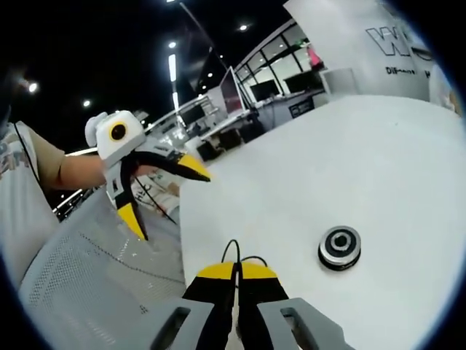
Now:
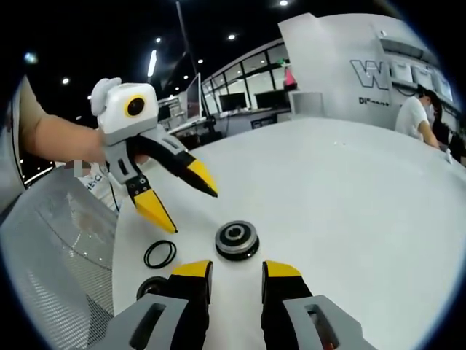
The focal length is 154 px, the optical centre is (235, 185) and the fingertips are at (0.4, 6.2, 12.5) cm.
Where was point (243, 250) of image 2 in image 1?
[348, 261]
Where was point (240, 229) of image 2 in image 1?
[346, 237]
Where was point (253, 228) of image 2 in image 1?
[357, 236]
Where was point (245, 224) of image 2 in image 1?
[350, 230]
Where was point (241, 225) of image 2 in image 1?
[346, 232]
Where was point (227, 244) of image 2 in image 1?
[332, 254]
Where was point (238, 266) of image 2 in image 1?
[339, 276]
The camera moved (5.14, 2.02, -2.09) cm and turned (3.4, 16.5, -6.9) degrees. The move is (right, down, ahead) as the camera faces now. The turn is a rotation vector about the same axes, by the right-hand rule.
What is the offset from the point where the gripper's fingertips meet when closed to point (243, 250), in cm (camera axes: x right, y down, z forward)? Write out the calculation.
Same point in image 1: (348, 261)
Lens distortion: too large to triangulate
Estimated depth ≈ 13.2 cm
Right of the camera ≈ 0.8 cm
Down from the camera ≈ 5.9 cm
Offset = (right, down, depth) - fingertips = (0.8, 5.9, 13.2) - (0.4, 6.2, 12.5) = (0.4, -0.3, 0.7) cm
If I closed now, would that point be between the fingertips? maybe
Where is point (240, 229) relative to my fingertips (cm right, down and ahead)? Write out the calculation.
Same point in image 1: (346, 237)
Lens distortion: too large to triangulate
Estimated depth ≈ 14.8 cm
Right of the camera = (x - centre x) × depth / focal length = (240 - 235) × 14.8 / 154 = 0.5 cm
Down from the camera = (y - centre y) × depth / focal length = (229 - 185) × 14.8 / 154 = 4.2 cm
Offset = (right, down, depth) - fingertips = (0.5, 4.2, 14.8) - (0.4, 6.2, 12.5) = (0.1, -2.0, 2.3) cm
If I closed now, would that point be between the fingertips? no
